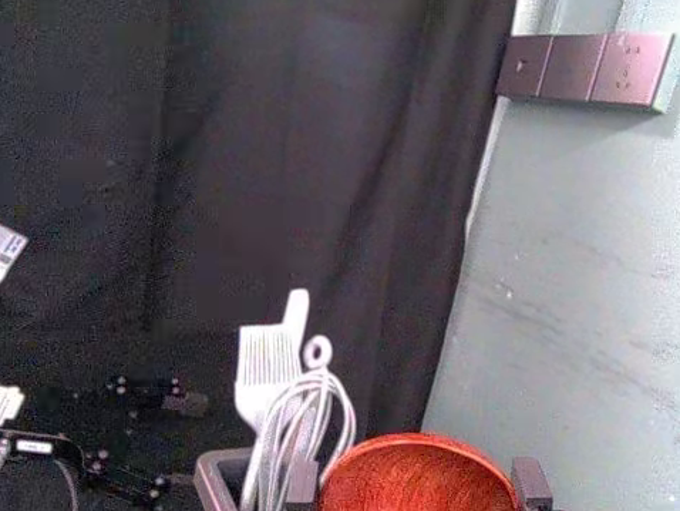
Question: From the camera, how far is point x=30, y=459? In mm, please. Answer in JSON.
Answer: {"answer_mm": 397}

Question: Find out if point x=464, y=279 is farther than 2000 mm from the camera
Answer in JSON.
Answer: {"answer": false}

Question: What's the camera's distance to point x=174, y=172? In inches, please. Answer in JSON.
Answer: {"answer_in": 31.8}

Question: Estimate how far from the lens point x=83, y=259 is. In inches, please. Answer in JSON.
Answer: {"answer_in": 31.0}

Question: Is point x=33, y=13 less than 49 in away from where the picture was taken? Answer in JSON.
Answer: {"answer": true}

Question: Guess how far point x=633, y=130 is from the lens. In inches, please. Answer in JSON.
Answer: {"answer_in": 28.0}

